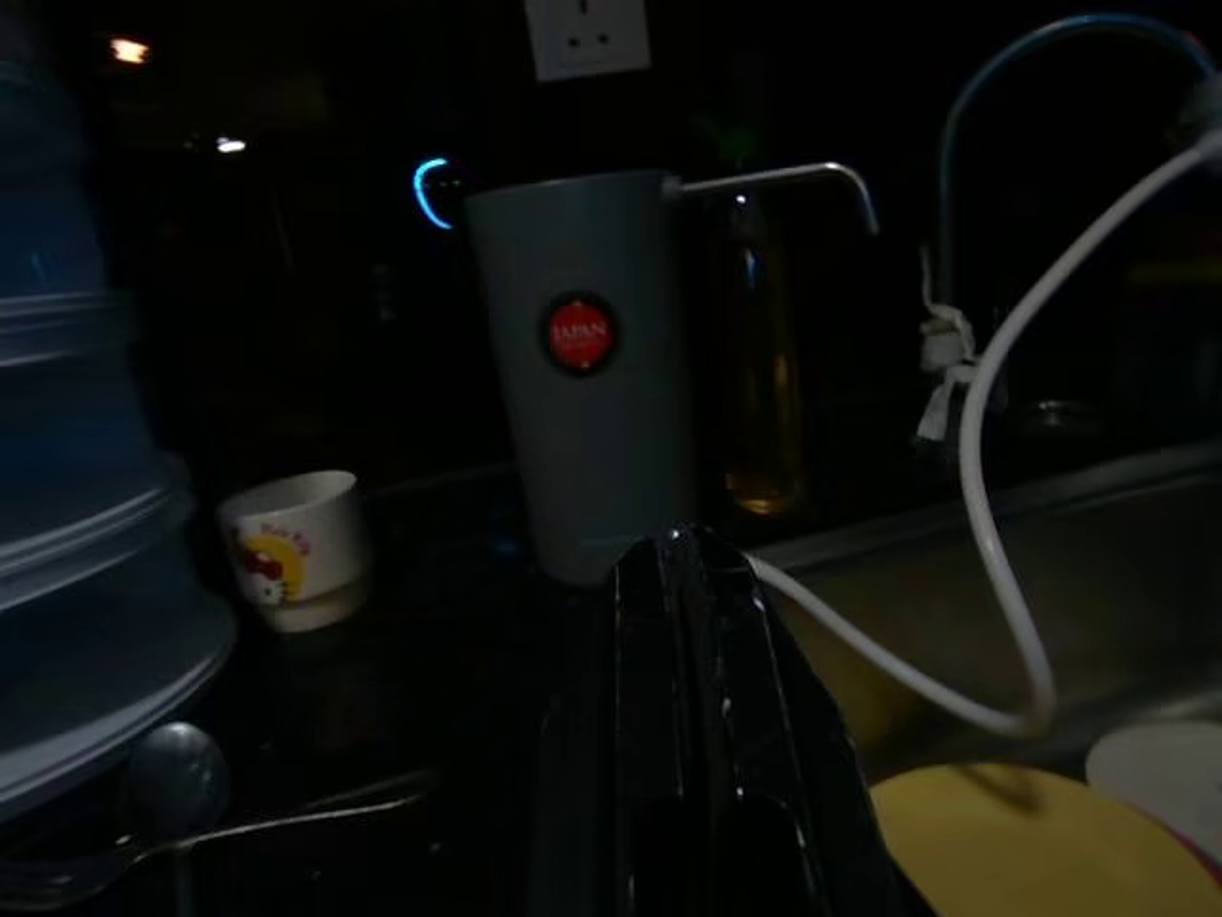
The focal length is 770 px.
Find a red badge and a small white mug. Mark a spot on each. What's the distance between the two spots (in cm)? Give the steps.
Red badge: pixel (583, 363), depth ≈ 43.0 cm
Small white mug: pixel (298, 543), depth ≈ 44.7 cm
Gap across the image ≈ 19.6 cm
Depth gap = 44.7 − 43.0 = 1.7 cm
Straight-line distance = √(gap across the image² + depth gap²) = √(19.6² + 1.7²) = 19.7 cm
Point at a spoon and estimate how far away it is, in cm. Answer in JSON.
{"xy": [182, 782], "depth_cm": 33.4}
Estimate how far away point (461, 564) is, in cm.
53.9
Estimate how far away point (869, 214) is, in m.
0.392
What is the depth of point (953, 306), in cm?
57.2
